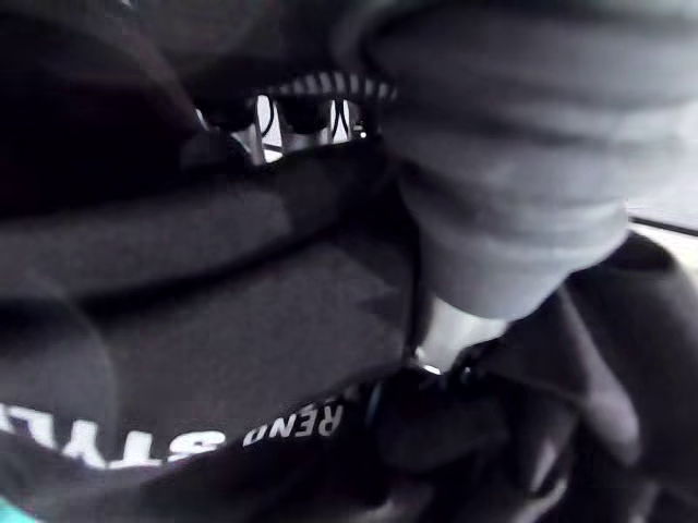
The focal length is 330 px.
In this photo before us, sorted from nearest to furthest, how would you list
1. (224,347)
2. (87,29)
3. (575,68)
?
(575,68) < (224,347) < (87,29)

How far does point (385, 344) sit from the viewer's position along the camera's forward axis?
70mm

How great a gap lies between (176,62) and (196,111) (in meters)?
0.012

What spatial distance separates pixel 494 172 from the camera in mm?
44

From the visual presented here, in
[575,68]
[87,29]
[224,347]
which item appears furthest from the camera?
[87,29]

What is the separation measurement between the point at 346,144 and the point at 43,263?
5.4 cm

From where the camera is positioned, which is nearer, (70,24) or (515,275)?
(515,275)

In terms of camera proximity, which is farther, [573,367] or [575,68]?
[573,367]

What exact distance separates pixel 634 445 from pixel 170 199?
0.336ft

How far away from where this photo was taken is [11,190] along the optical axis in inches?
2.69

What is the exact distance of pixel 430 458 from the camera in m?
0.078

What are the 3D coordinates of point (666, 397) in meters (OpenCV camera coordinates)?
(0.061, 0.025, 0.064)

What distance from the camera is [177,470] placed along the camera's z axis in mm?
66

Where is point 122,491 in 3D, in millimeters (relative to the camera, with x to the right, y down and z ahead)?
(-58, 54, 81)

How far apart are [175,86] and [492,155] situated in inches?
3.81

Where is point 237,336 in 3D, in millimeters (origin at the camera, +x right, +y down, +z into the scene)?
(-22, 12, 59)

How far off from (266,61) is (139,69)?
53 mm

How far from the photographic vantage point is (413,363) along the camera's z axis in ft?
0.257

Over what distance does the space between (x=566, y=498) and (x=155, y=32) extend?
0.132 meters

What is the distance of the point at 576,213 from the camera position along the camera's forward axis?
46 mm

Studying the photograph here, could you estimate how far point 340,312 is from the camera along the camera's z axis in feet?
0.217

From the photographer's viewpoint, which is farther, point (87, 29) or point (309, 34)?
point (87, 29)

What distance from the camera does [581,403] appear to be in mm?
67
